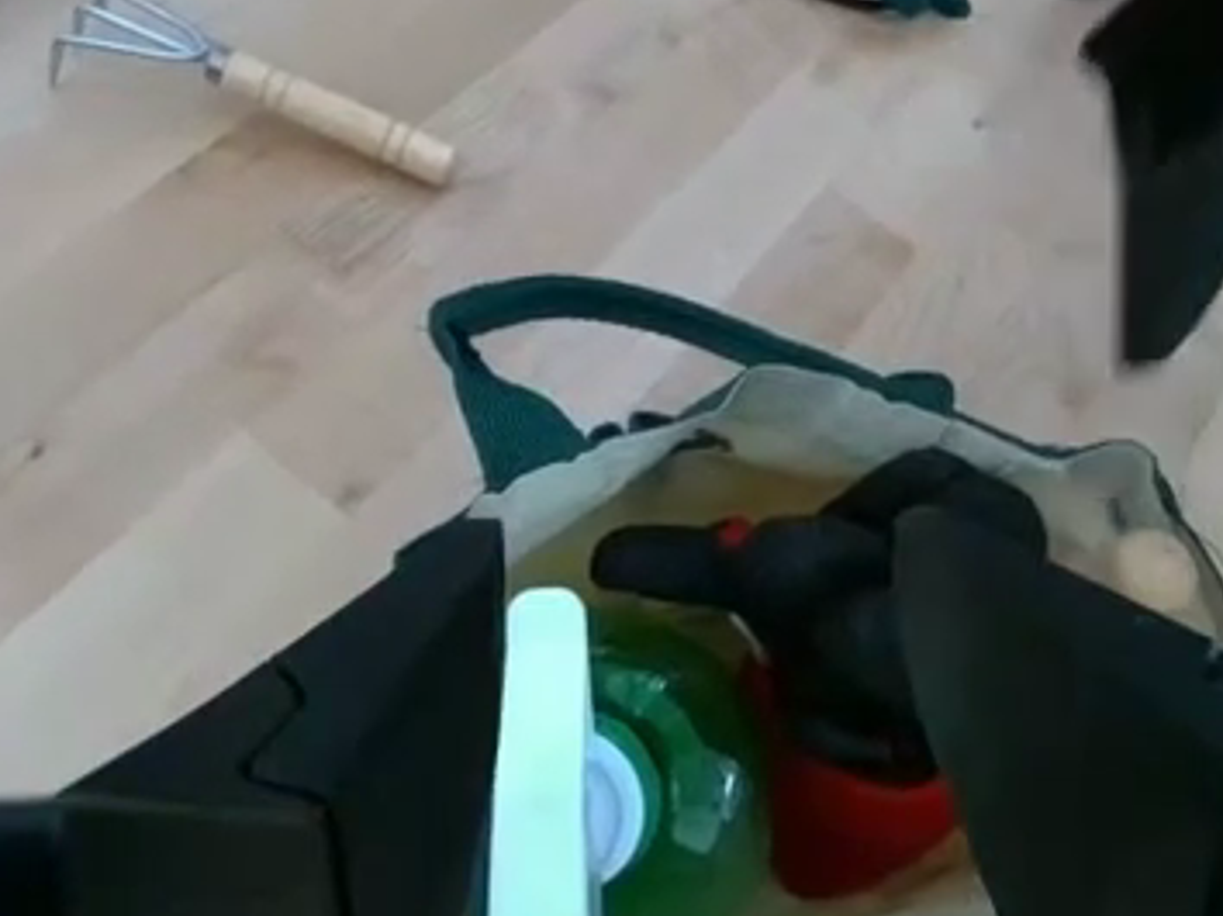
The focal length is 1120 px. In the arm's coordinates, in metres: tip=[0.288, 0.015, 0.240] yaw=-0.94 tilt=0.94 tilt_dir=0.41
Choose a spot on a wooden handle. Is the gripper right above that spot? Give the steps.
Wooden handle: at (329, 115)
Going straight down, the gripper lands at: (520, 731)
Gap right in the image ≈ -0.046 m
Gap up in the image ≈ 0.261 m
Image right, in the arm's axes = (cos(yaw), sin(yaw)) = (cos(-0.94), sin(-0.94)) = (0.590, -0.808)
Image up, in the arm's axes = (-sin(yaw), cos(yaw)) = (0.808, 0.590)
Move = gap right × image right + gap up × image up = -0.046 × (0.590, -0.808) + 0.261 × (0.808, 0.590) = (0.184, 0.191) m
Target = tip + move = (0.288, 0.015) + (0.184, 0.191) = (0.472, 0.206) m
Distance to move = √(0.184² + 0.191²) = 0.265 m
Lined up (within 0.02 m)? 0.265 ≥ 0.02, so no
